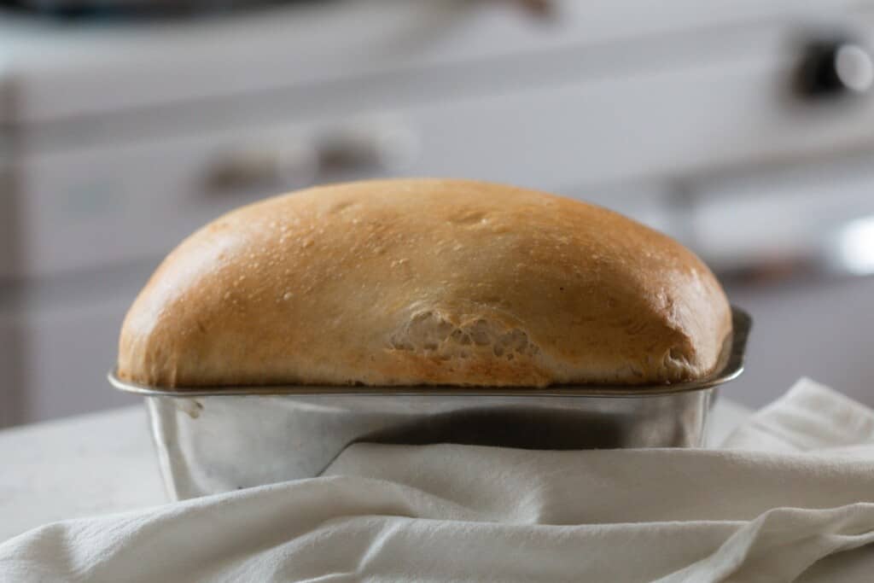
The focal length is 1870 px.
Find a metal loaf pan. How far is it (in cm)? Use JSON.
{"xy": [410, 416], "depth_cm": 69.6}
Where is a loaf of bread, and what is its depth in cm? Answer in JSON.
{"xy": [424, 293], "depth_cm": 69.3}
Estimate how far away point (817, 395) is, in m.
0.83
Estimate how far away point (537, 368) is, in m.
0.68
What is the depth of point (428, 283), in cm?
69.6
